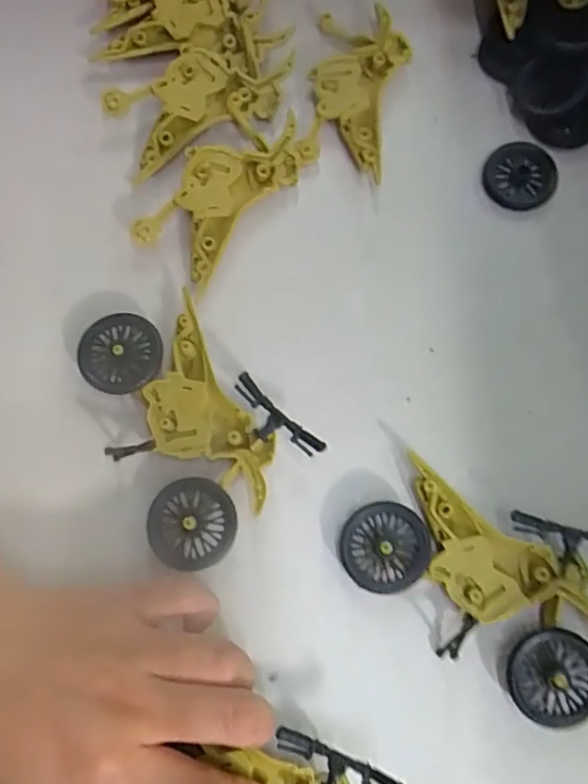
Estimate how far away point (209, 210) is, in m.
0.280
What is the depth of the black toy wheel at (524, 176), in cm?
30.1
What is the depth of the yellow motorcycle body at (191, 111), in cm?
29.4
